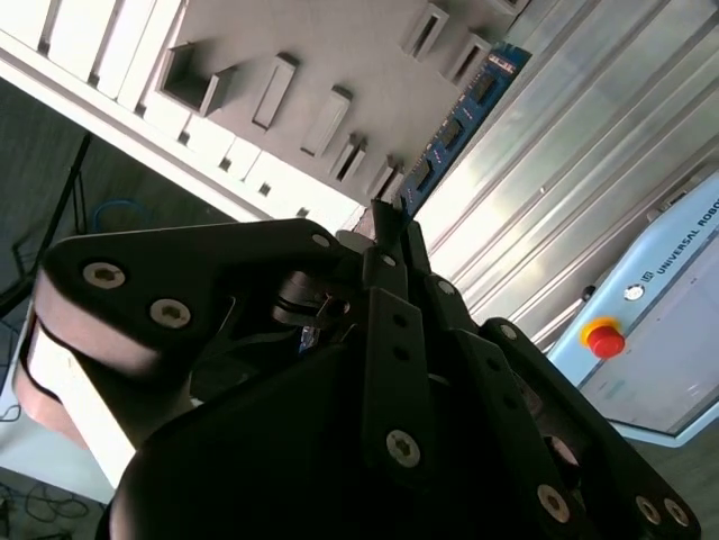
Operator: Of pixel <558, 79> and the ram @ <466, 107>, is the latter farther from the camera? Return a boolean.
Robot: False
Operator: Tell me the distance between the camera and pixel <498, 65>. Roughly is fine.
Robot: 145 millimetres.
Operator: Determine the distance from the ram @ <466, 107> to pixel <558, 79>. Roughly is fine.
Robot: 238 millimetres.
